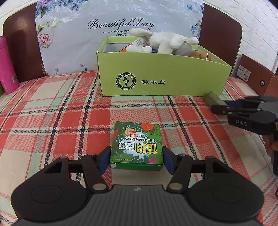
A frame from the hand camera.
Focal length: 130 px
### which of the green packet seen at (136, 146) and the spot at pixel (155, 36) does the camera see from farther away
the spot at pixel (155, 36)

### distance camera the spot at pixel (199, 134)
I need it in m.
0.192 m

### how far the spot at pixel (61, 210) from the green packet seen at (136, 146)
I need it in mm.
109 mm

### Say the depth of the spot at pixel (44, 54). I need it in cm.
27.5 cm

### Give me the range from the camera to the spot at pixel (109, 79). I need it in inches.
8.5 in

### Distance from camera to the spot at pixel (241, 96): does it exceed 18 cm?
yep

